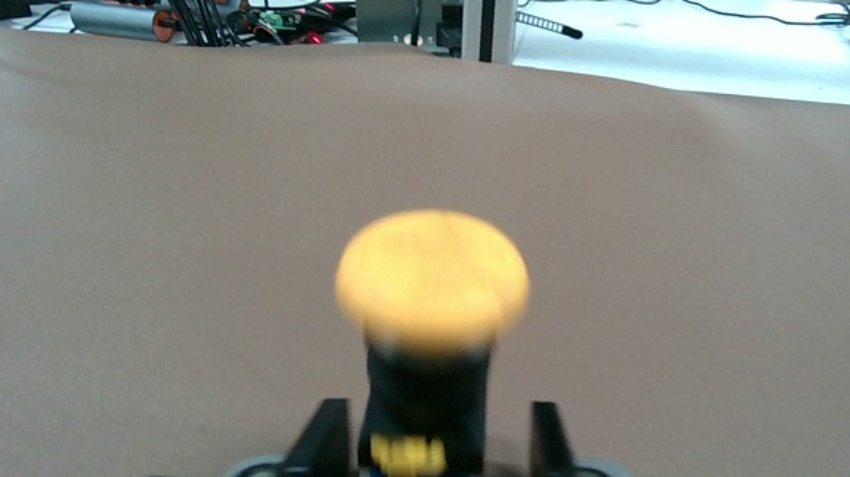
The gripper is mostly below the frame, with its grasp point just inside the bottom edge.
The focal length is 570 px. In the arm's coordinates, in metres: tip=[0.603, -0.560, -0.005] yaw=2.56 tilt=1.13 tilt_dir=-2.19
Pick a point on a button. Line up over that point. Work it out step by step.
Button: pixel (433, 278)
Spot straight below the gripper: (438, 462)
Gap right in the picture ~ -0.002 m
Gap up in the picture ~ -0.016 m (measured parallel to the ground, though from here the point appears above the landing spot)
Picture right, in the arm's axes = (cos(yaw), sin(yaw)) = (cos(2.56), sin(2.56)) = (-0.836, 0.549)
Picture up, in the arm's axes = (-sin(yaw), cos(yaw)) = (-0.549, -0.836)
Move = gap right * picture right + gap up * picture up = -0.002 * (-0.836, 0.549) + (-0.016) * (-0.549, -0.836) = (0.010, 0.012) m
Goal = tip + move = (0.603, -0.560) + (0.010, 0.012) = (0.613, -0.548) m
Length of the move = sqrt(0.010**2 + 0.012**2) = 0.016 m
Lined up to begin with (within 0.02 m)? 0.016 < 0.02, so yes
